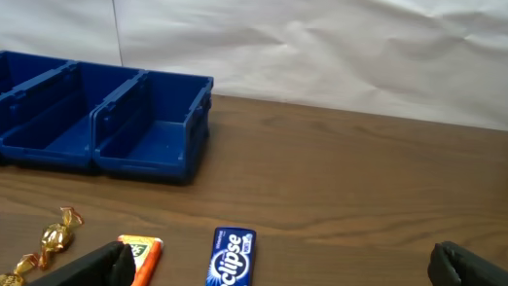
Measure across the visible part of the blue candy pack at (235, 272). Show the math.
Physical size ≈ 3.5 cm
Edge pixels: (207, 271), (251, 273)
Apparent size = √((251 − 207)² + (273 − 271)²) = 44 px
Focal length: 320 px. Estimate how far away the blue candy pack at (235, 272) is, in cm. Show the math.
Distance = focal length × physical size / apparent size = 320 × 3.5 / 44 = 25.5 cm
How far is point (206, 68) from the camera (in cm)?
56.5
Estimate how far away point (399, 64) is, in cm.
55.8
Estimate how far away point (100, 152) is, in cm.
33.7
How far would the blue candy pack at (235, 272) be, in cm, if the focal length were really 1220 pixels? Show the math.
Distance = focal length × physical size / apparent size = 1220 × 3.5 / 44 = 97.0 cm
